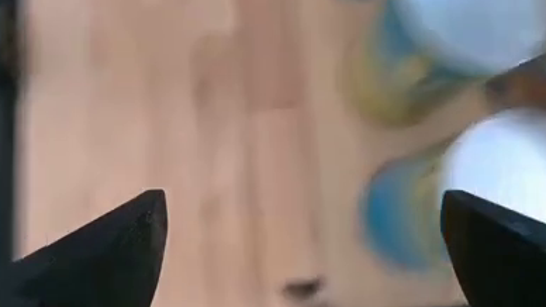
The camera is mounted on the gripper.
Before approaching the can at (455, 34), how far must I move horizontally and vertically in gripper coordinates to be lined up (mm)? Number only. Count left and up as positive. -64, 27
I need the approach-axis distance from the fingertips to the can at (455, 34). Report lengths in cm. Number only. 8.9
